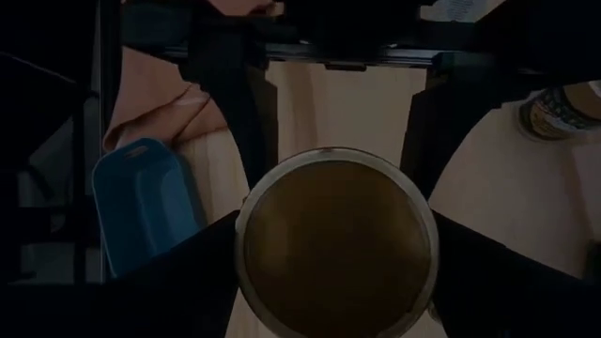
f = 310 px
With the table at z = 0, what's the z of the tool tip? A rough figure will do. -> 0.24 meters.
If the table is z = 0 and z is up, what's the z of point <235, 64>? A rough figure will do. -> 0.25 meters.
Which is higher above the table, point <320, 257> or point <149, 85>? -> Point <320, 257>.
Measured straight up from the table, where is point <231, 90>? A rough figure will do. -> 0.24 meters.
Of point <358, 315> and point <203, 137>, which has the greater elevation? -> Point <358, 315>.
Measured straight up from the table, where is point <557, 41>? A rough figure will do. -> 0.24 meters.
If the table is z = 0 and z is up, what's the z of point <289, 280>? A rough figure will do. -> 0.26 meters.
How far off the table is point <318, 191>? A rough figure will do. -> 0.25 meters.
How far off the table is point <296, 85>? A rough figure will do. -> 0.00 meters.
